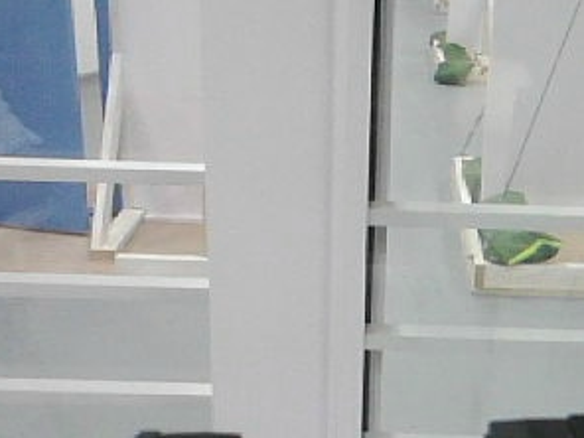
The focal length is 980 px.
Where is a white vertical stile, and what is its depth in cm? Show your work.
Location: (279, 202)
Endpoints: (210, 280), (364, 280)
Size in the image = 364 − 210 = 154 px
Real size ≈ 7.5 cm
Depth = focal length × real size / size in the image = 980 × 7.5 / 154 = 47.7 cm
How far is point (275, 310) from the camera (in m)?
0.483
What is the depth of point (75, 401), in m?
0.545
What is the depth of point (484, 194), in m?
0.494
